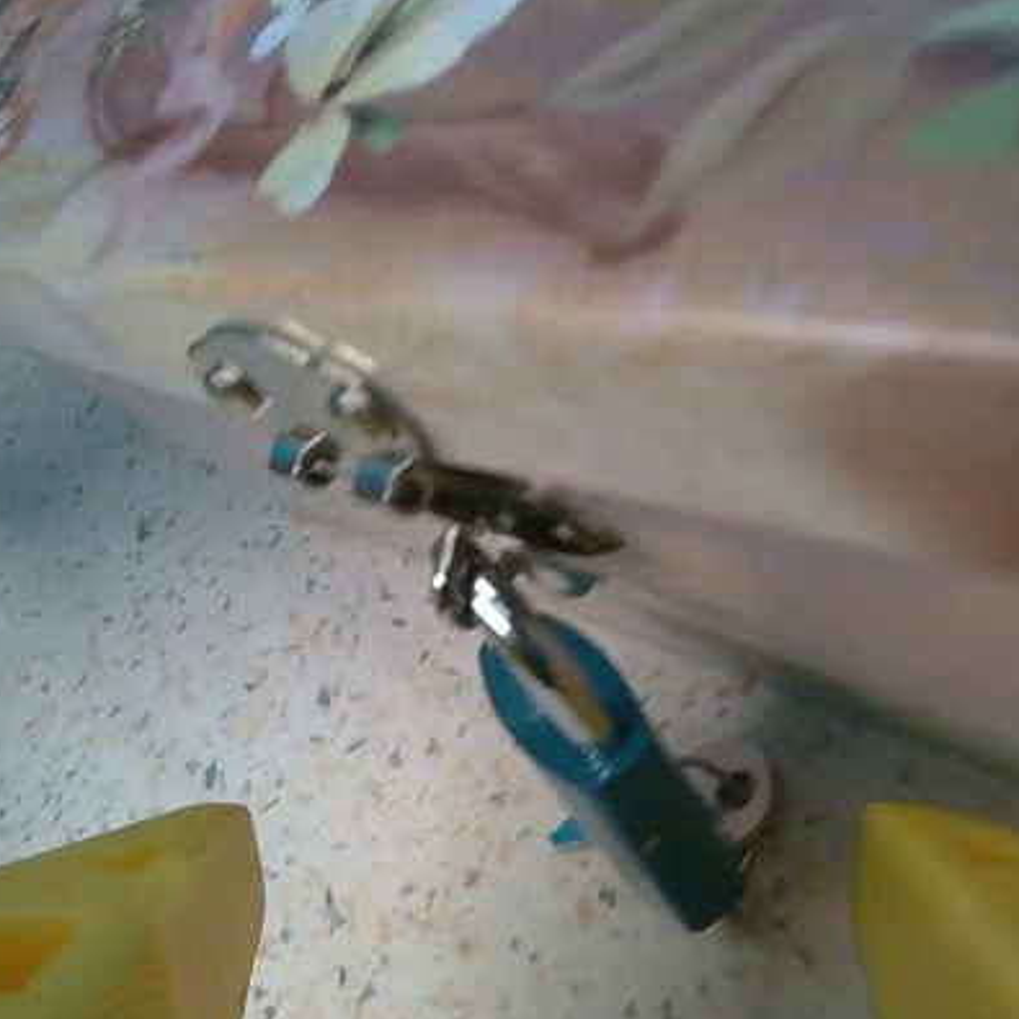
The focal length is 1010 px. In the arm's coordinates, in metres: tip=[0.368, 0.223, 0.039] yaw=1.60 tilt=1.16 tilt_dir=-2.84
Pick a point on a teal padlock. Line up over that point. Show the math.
Teal padlock: at (620, 775)
Where the gripper would land: (701, 918)
Gap right in the picture ≈ 0.012 m, after correcting for the viewing angle (in raw pixels, the point is left of the landing spot)
Gap up in the picture ≈ 0.003 m
Picture right, in the arm's axes = (cos(yaw), sin(yaw)) = (cos(1.60), sin(1.60)) = (-0.029, 1.000)
Picture up, in the arm's axes = (-sin(yaw), cos(yaw)) = (-1.000, -0.029)
Move = gap right · picture right + gap up · picture up = 0.012 · (-0.029, 1.000) + 0.003 · (-1.000, -0.029) = (-0.003, 0.012) m
Target = tip + move = (0.368, 0.223) + (-0.003, 0.012) = (0.365, 0.235) m
Length of the move = √((-0.003)² + 0.012²) = 0.012 m
Already lined up (within 0.02 m)? 0.012 < 0.02, so yes
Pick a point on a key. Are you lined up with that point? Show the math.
Key: at (736, 793)
Where the gripper would land: (701, 918)
Gap right in the picture ≈ 0.006 m
Gap up in the picture ≈ 0.013 m
Picture right, in the arm's axes = (cos(yaw), sin(yaw)) = (cos(1.60), sin(1.60)) = (-0.029, 1.000)
Picture up, in the arm's axes = (-sin(yaw), cos(yaw)) = (-1.000, -0.029)
Move = gap right · picture right + gap up · picture up = 0.006 · (-0.029, 1.000) + 0.013 · (-1.000, -0.029) = (-0.013, 0.006) m
Target = tip + move = (0.368, 0.223) + (-0.013, 0.006) = (0.355, 0.229) m
Length of the move = √((-0.013)² + 0.006²) = 0.014 m
Lined up (within 0.02 m)? 0.014 < 0.02, so yes
